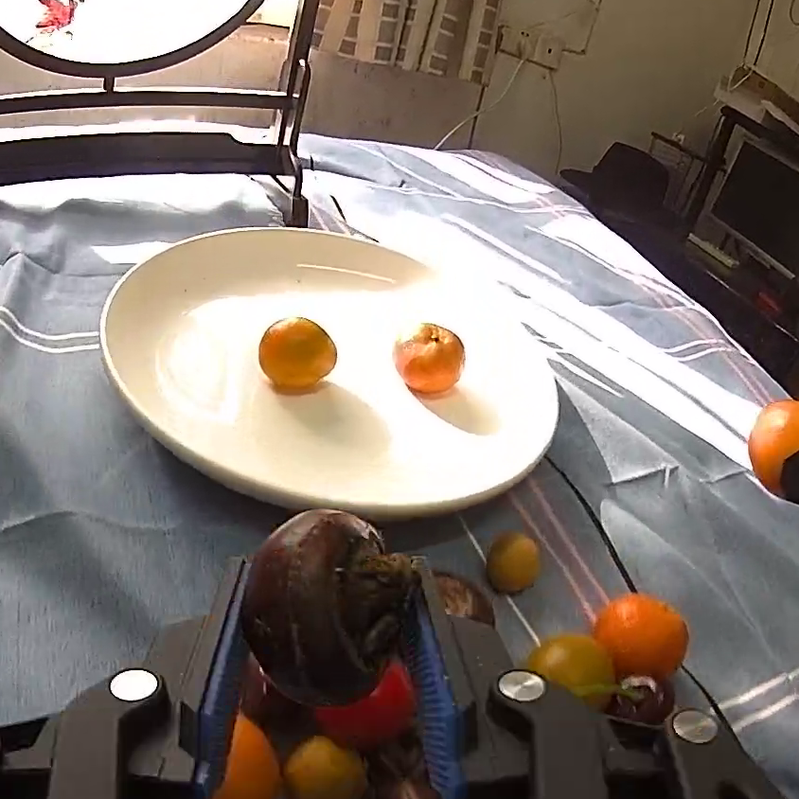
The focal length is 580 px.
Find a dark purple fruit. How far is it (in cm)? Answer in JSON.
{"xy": [323, 615], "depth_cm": 9.7}
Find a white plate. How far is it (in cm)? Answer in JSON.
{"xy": [179, 324], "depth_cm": 33.5}
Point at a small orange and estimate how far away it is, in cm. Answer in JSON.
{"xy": [786, 431], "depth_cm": 15.4}
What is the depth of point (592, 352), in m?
0.436
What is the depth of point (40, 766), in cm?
6.4
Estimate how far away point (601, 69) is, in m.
1.190
